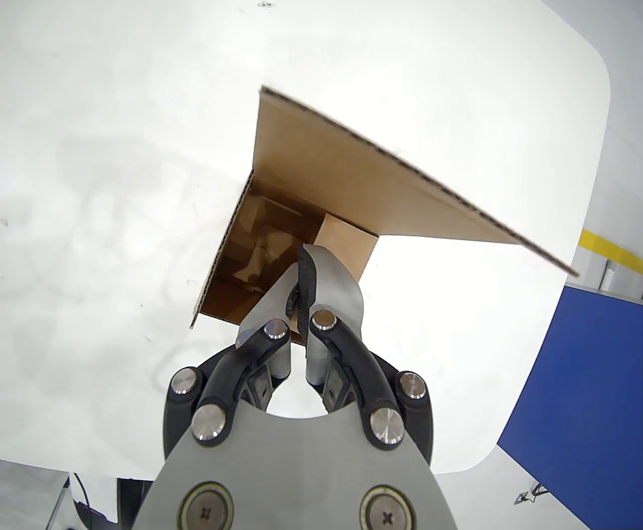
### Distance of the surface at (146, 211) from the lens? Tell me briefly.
About 7.4 in from the camera.

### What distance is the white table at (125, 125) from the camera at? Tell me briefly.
6.9 in from the camera.

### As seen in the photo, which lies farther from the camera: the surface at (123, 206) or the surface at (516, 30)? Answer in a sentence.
The surface at (516, 30) is farther.

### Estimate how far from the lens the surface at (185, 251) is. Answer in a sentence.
I'd estimate 7.8 in.

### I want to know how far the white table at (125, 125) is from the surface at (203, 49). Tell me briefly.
Roughly 3.2 in.

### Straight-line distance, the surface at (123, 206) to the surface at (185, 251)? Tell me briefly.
About 2.2 in, straight-line.

